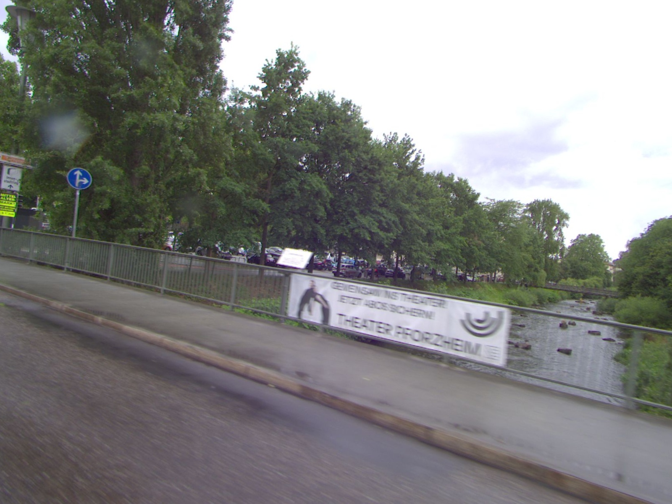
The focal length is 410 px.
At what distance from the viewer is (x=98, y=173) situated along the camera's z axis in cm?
1625

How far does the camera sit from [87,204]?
1884cm

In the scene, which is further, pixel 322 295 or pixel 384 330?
pixel 322 295

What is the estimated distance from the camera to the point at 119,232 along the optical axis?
17.8 metres

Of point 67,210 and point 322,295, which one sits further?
point 67,210

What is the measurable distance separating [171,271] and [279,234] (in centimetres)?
1622

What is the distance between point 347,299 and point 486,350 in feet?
8.00

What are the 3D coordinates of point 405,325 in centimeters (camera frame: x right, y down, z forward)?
(113, 112, 653)

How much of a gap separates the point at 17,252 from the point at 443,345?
1498 centimetres

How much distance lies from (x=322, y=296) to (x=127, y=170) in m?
14.9

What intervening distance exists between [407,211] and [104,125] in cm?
2426

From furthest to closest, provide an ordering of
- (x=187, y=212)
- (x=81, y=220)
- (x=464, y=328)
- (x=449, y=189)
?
(x=449, y=189) → (x=187, y=212) → (x=81, y=220) → (x=464, y=328)

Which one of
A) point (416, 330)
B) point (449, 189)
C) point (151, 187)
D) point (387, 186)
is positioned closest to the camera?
point (416, 330)

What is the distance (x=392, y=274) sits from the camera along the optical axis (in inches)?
2217

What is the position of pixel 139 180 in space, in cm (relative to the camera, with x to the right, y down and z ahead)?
(-932, -324, 2036)

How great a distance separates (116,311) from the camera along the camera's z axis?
7651 mm

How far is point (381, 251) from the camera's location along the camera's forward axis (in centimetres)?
4194

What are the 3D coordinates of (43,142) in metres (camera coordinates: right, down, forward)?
(-11.57, -4.16, 17.20)

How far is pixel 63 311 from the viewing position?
752cm

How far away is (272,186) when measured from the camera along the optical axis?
30.2 metres

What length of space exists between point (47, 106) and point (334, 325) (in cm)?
1479

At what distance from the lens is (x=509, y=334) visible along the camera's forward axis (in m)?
5.64

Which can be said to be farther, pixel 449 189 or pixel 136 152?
pixel 449 189
